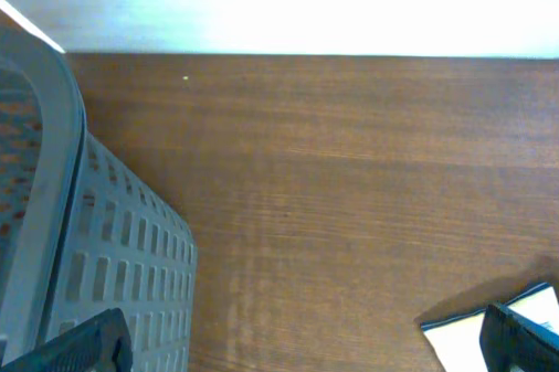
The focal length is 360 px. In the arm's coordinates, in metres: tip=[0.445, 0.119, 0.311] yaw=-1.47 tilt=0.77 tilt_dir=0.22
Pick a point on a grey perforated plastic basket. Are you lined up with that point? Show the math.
Grey perforated plastic basket: at (56, 221)
Where the gripper would land if it went straight down: (339, 315)
Gap right in the picture ≈ -0.122 m
Gap up in the picture ≈ 0.043 m
Picture right, in the arm's axes = (cos(yaw), sin(yaw)) = (cos(-1.47), sin(-1.47)) = (0.101, -0.995)
Picture up, in the arm's axes = (-sin(yaw), cos(yaw)) = (0.995, 0.101)
Move = gap right · picture right + gap up · picture up = -0.122 · (0.101, -0.995) + 0.043 · (0.995, 0.101) = (0.030, 0.126) m
Target = tip + move = (0.445, 0.119) + (0.030, 0.126) = (0.475, 0.245) m
Length of the move = √(0.030² + 0.126²) = 0.130 m
Lined up (within 0.02 m)? 0.130 ≥ 0.02, so no
